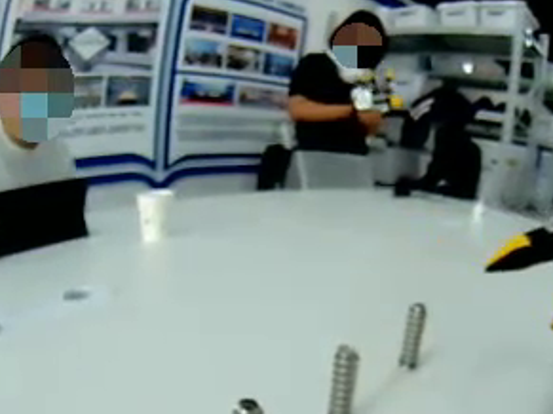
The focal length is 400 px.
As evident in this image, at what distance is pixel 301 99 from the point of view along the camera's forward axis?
162.7cm

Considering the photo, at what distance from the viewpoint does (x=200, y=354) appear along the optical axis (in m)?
0.329

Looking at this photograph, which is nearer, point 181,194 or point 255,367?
point 255,367

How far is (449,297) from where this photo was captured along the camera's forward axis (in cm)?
48.2

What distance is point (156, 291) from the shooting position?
1.536 feet

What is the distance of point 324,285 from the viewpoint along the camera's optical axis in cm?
50.1

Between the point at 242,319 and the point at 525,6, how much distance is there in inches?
100.60

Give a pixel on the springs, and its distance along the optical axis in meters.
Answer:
(344, 386), 0.229 meters

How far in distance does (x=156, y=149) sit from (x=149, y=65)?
502 mm

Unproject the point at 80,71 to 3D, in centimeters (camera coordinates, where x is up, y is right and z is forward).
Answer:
(78.3, -106.3, 191.5)

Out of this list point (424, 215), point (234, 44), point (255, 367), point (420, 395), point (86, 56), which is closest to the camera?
point (420, 395)

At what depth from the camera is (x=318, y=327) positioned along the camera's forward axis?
1.265 feet

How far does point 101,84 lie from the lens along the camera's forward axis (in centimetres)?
201.0

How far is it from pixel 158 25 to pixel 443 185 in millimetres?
1945

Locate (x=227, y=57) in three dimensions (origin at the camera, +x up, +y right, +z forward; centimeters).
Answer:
(96.8, -34.5, 246.9)

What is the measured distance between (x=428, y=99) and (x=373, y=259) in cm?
201.3

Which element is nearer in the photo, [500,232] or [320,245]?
[320,245]

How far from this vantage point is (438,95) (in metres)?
2.343
